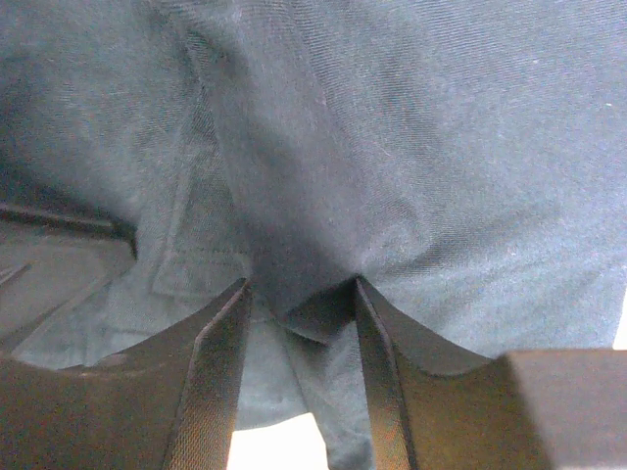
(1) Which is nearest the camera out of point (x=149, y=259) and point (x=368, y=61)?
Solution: point (x=368, y=61)
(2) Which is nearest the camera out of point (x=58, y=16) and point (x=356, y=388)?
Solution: point (x=58, y=16)
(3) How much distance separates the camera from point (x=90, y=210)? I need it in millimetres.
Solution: approx. 128 mm
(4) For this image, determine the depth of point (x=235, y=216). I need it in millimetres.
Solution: approx. 136 mm
